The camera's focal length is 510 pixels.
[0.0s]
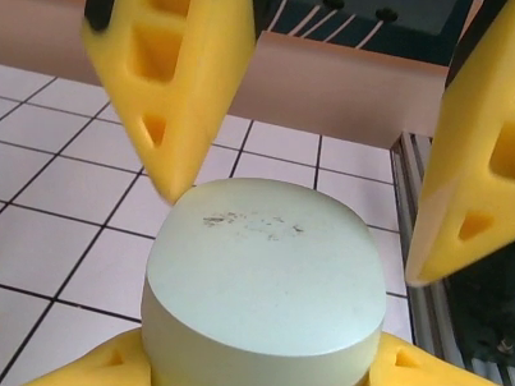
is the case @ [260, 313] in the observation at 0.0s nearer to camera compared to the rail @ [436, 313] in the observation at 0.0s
yep
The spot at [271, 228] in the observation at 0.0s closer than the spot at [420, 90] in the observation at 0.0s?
yep
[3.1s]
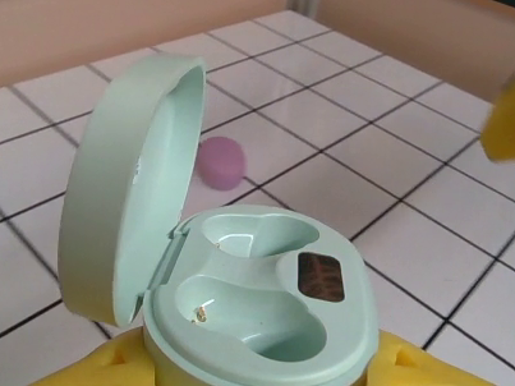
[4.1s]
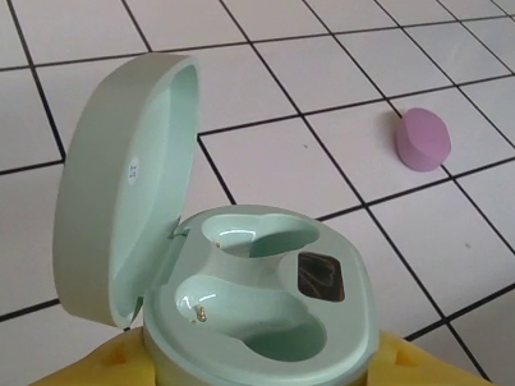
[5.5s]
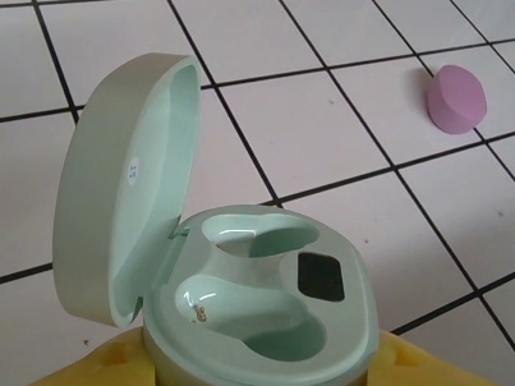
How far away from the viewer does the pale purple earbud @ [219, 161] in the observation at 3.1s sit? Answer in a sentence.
The pale purple earbud @ [219, 161] in the observation at 3.1s sits about 469 millimetres away.
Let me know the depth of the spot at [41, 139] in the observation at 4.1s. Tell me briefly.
Approximately 351 millimetres.
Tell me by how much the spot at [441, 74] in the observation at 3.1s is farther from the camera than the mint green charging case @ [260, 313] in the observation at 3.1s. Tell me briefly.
701 millimetres more distance.
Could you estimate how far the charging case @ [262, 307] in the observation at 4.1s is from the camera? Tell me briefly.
Roughly 85 millimetres.
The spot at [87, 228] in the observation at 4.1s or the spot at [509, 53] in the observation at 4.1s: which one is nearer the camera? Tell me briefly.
The spot at [87, 228] in the observation at 4.1s.
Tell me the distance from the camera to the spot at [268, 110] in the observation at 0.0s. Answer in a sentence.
Its depth is about 786 millimetres.
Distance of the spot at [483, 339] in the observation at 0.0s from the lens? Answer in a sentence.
The spot at [483, 339] in the observation at 0.0s sits about 437 millimetres away.
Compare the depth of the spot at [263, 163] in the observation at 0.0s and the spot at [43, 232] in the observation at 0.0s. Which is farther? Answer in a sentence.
That's the spot at [263, 163] in the observation at 0.0s.
